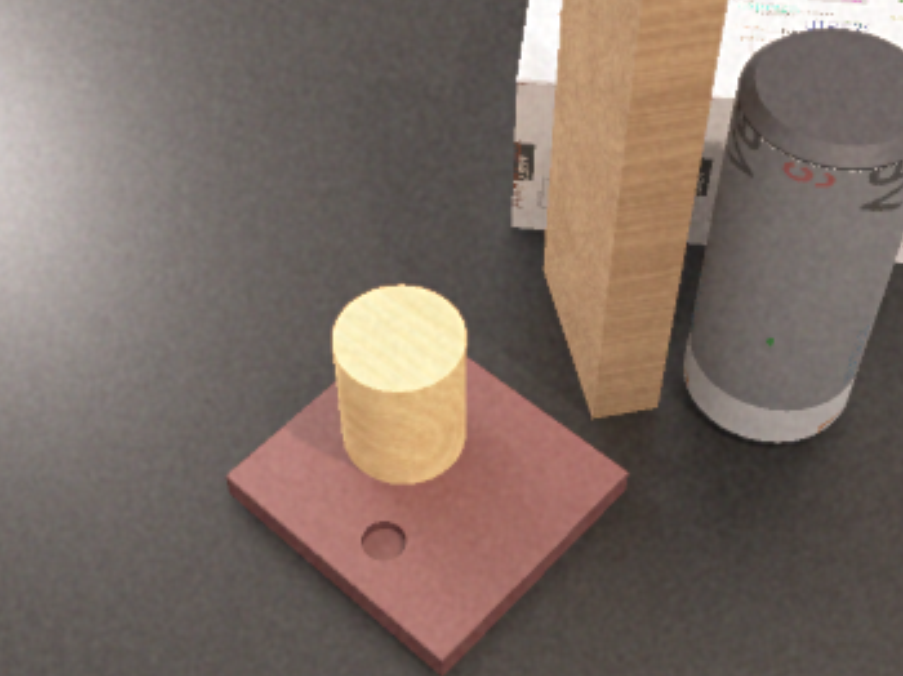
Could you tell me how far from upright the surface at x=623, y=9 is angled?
Approx. 0 deg

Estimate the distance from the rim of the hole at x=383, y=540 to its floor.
Approx. 5mm

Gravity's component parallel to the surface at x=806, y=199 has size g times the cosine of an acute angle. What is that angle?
Approx. 0 deg

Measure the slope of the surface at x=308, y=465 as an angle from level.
Approx. 0 deg

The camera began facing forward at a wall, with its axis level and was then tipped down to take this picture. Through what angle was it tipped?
Approx. 53 deg

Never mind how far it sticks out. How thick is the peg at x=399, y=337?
Approx. 39mm

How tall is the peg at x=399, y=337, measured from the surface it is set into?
Approx. 50mm

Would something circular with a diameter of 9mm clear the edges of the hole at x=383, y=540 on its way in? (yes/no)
Yes

